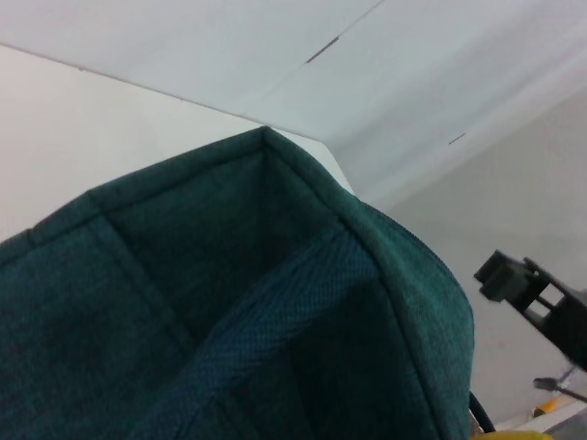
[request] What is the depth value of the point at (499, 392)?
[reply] roughly 1419mm
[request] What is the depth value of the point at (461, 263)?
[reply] roughly 1466mm
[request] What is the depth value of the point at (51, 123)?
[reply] roughly 398mm
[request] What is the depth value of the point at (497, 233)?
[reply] roughly 1437mm
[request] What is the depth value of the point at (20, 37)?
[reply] roughly 397mm
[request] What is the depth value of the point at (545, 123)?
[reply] roughly 1382mm
